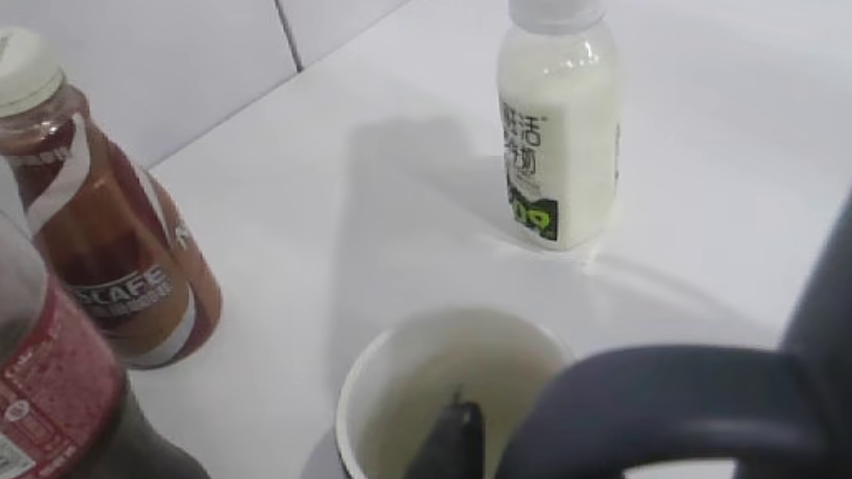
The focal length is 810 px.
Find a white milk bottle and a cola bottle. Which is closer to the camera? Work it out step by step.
White milk bottle: pixel (557, 126), depth ≈ 35.0 cm
Cola bottle: pixel (60, 476), depth ≈ 22.6 cm
Comparison: 22.6 < 35.0
Closer: cola bottle
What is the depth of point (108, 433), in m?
0.238
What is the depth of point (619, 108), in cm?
37.1
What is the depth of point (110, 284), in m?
0.339
